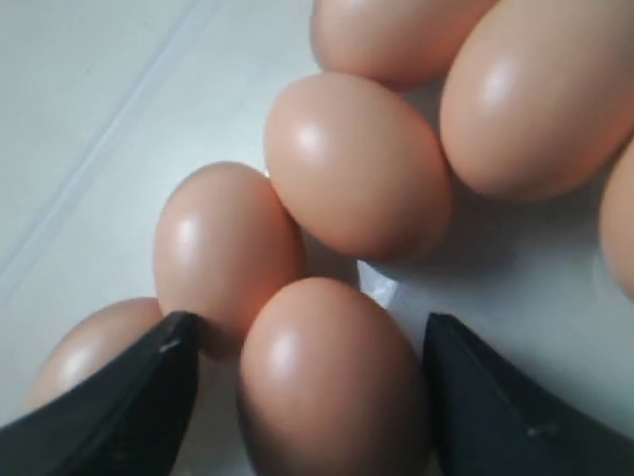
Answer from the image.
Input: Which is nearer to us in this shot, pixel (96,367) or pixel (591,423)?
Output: Pixel (591,423), by the look of it.
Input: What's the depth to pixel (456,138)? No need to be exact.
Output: Roughly 11 centimeters from the viewpoint.
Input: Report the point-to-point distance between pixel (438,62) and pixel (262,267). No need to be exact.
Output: Roughly 7 centimeters.
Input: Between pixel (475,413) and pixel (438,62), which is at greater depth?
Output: pixel (438,62)
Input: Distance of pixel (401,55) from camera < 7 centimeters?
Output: no
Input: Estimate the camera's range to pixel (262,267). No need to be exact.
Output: 12 centimeters.
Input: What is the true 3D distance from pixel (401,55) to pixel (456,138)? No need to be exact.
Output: Around 3 centimeters.
